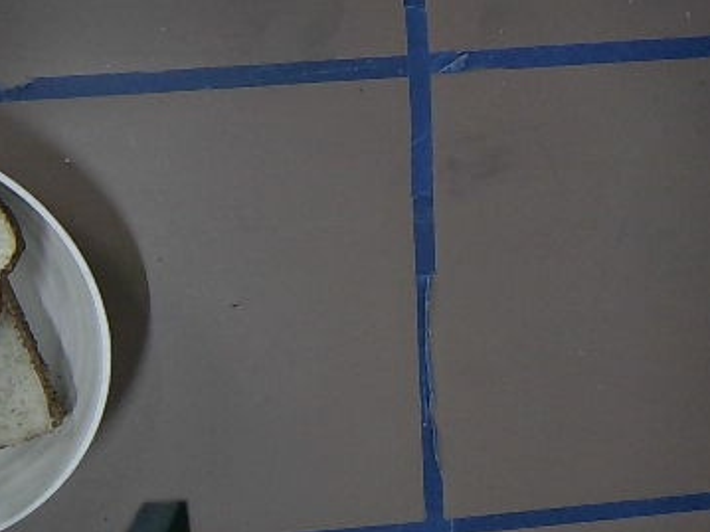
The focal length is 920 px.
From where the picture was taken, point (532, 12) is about 414 mm away.
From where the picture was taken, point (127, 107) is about 420 mm away.
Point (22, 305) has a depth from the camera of 436 mm.
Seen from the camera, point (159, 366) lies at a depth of 456 mm.
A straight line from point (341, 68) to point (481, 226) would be 102 mm long.
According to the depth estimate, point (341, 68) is 418 mm from the camera.
